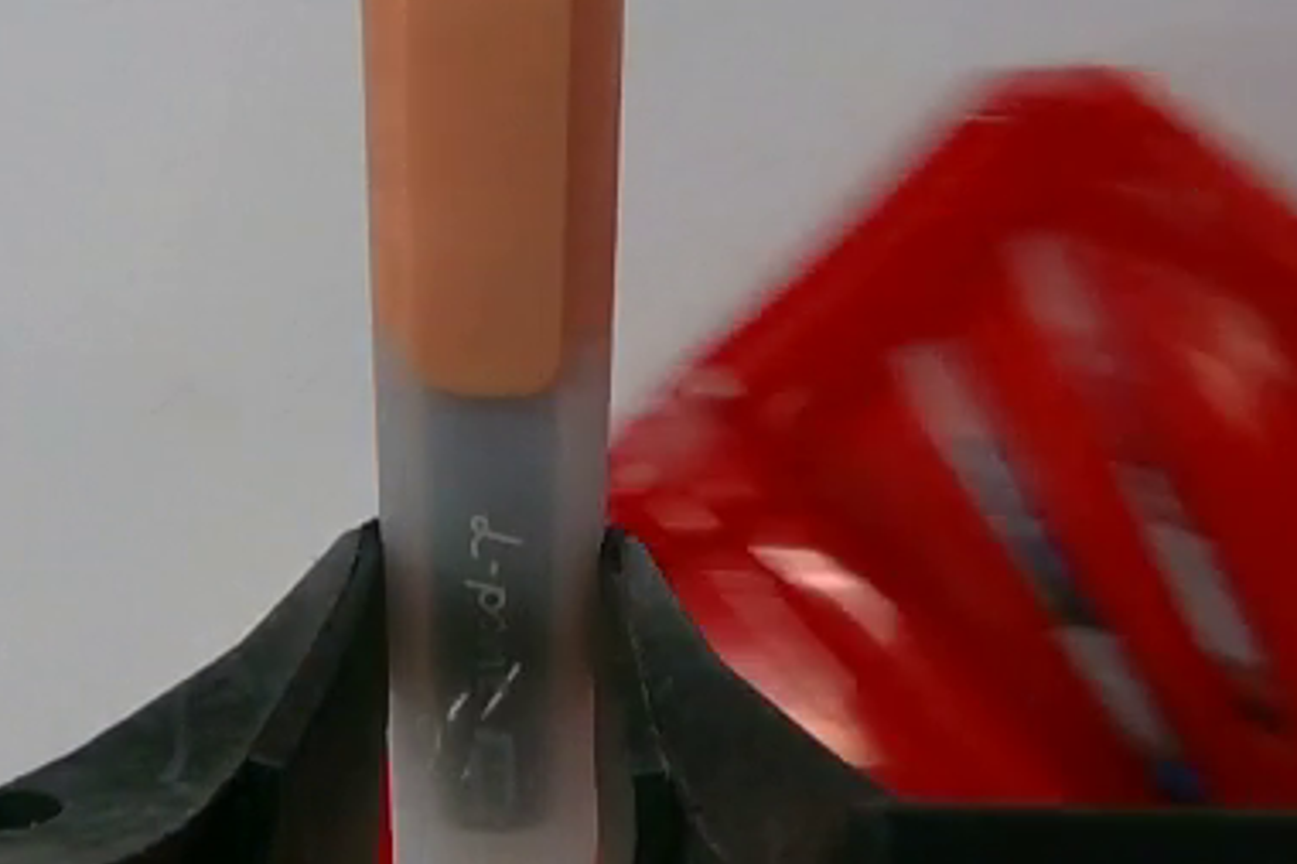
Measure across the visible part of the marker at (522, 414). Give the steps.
True size ≈ 2.2 cm
Edge pixels: (377, 414), (605, 414)
Apparent size = 605 - 377 = 228 px
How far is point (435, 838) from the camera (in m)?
0.138
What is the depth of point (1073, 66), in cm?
35.4
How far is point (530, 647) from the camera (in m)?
0.131
